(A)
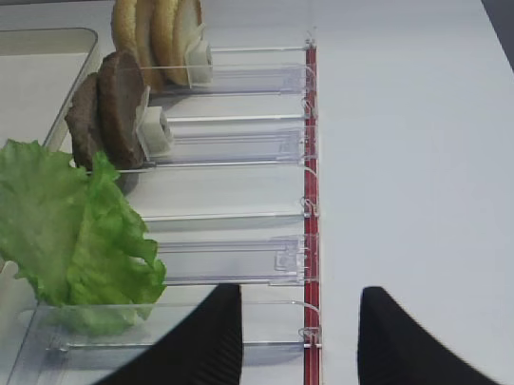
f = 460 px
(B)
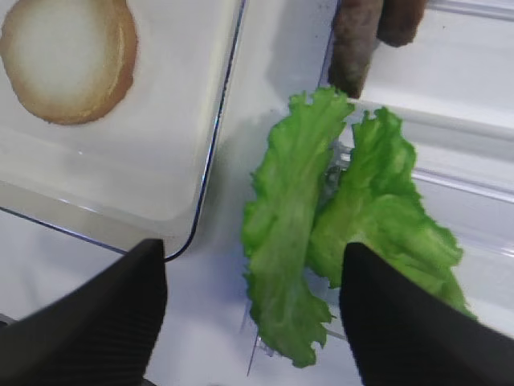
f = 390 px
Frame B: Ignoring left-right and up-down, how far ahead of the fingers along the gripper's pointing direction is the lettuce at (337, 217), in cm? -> Roughly 5.3 centimeters.
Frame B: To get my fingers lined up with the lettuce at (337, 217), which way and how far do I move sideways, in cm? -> Right 3.6 centimeters.
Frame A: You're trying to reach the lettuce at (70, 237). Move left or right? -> Left.
